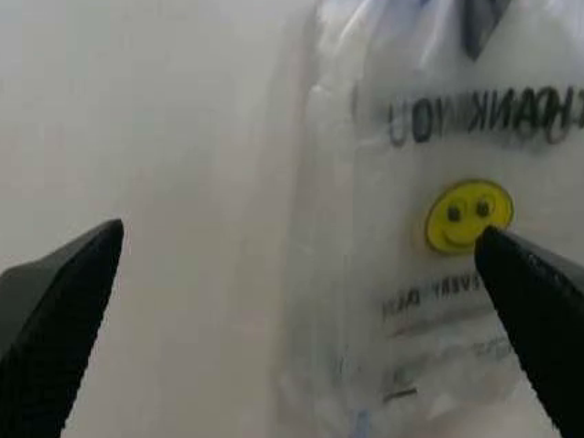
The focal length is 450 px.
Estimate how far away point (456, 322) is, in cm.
49.6
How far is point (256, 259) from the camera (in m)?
0.504
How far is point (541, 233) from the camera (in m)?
0.493
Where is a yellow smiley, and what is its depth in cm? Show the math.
Location: (471, 205)
Opposite edges: (428, 241), (503, 190)
Size in pixels = √((503 − 428)² + (241 − 190)²) = 91 px
Physical size ≈ 9.6 cm
Depth = focal length × physical size / size in pixels = 450 × 9.6 / 91 = 47.5 cm
